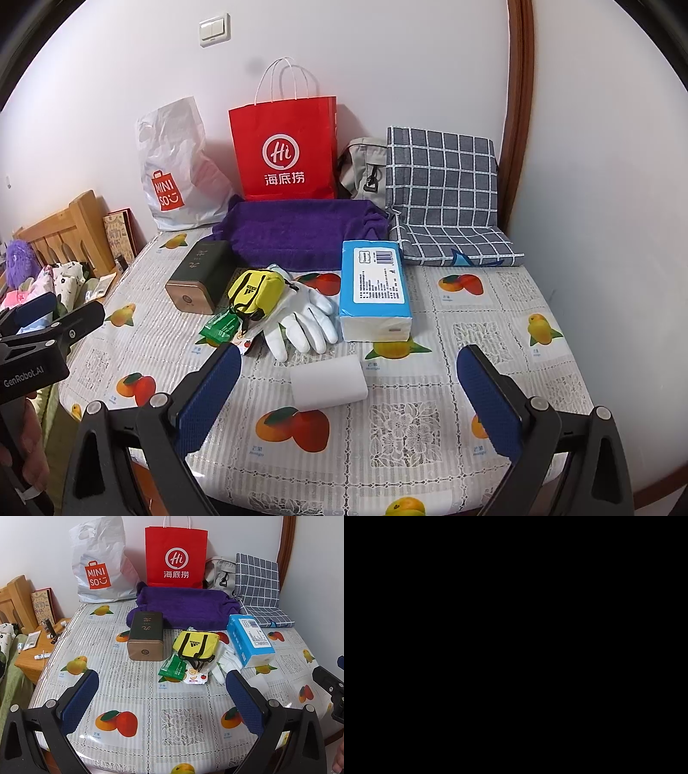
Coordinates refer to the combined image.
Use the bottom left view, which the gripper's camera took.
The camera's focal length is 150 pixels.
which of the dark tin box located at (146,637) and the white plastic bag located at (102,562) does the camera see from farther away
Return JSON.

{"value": "white plastic bag"}

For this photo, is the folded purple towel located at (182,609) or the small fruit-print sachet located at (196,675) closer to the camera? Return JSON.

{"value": "small fruit-print sachet"}

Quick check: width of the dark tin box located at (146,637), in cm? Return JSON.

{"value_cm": 7.8}

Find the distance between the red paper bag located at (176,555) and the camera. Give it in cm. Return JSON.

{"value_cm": 51.3}

